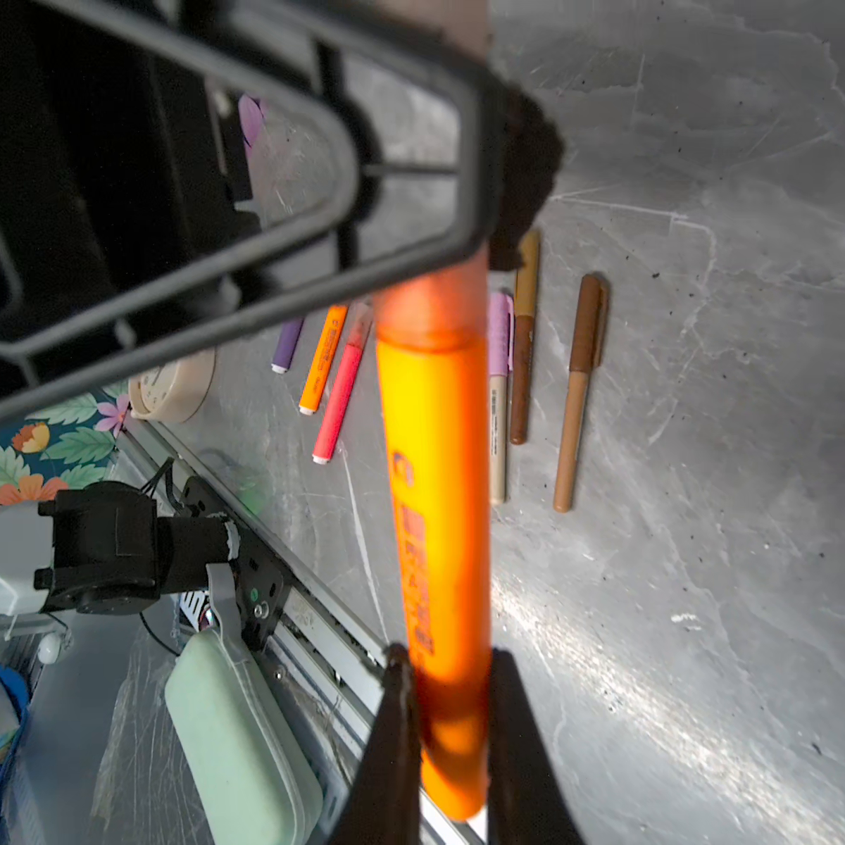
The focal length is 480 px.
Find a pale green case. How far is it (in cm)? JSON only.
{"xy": [239, 731], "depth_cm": 34.6}
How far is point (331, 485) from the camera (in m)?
0.407
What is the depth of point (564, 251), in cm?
31.9
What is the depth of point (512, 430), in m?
0.307
